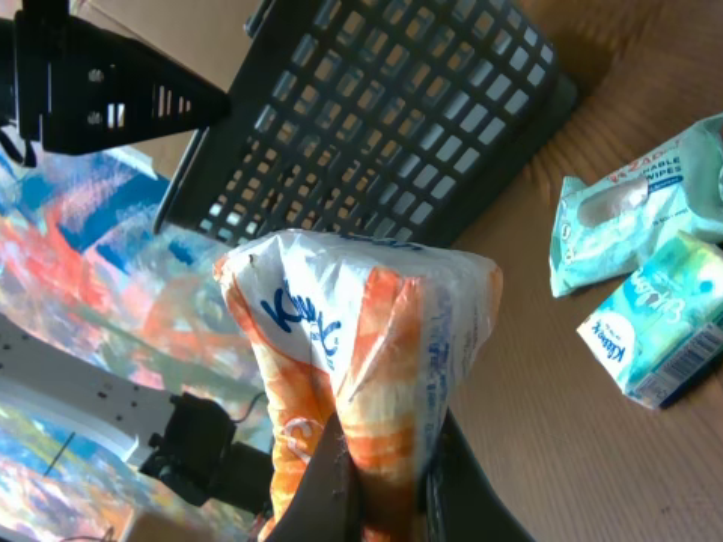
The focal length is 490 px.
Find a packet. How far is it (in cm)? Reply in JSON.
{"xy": [671, 194], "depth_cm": 25.0}
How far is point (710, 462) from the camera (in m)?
0.201
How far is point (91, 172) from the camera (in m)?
0.946
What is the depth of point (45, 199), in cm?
97.8
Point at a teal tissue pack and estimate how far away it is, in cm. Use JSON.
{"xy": [687, 303], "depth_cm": 21.6}
